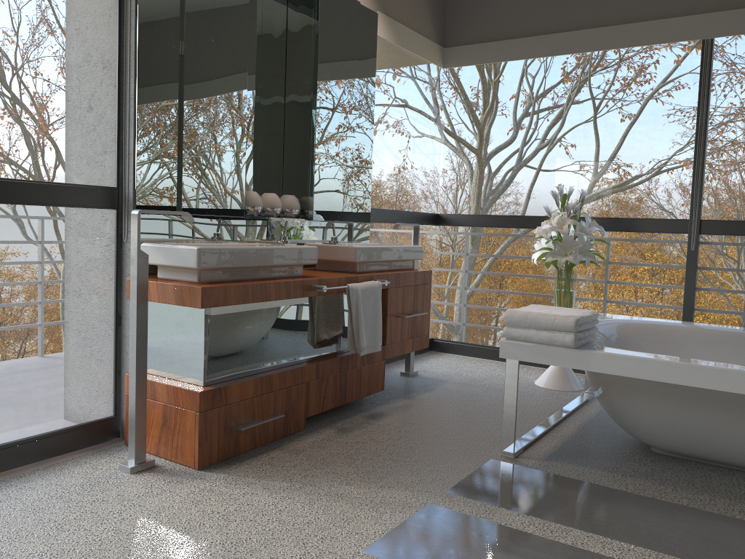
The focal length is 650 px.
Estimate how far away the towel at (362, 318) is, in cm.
322.8
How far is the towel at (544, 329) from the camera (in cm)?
275.5
